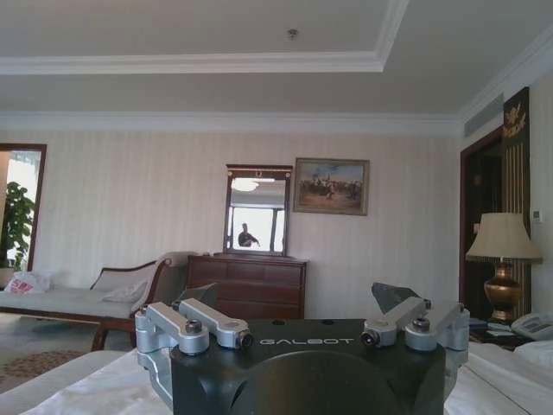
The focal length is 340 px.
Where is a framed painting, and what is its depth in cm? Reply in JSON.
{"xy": [330, 185], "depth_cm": 374.9}
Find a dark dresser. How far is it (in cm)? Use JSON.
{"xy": [246, 285], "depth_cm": 327.4}
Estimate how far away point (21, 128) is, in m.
4.238
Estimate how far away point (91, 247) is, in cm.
399.4
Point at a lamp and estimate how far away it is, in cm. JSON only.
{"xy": [505, 259], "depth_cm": 220.3}
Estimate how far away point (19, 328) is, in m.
3.457
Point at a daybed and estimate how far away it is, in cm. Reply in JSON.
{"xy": [83, 297], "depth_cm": 333.5}
